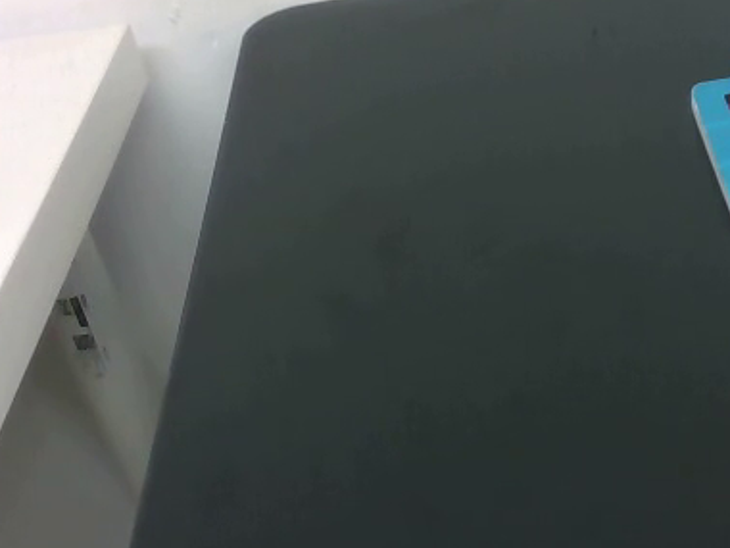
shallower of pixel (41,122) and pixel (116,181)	pixel (41,122)
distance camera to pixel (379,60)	23.1 in
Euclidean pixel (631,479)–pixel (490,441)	1.8 in
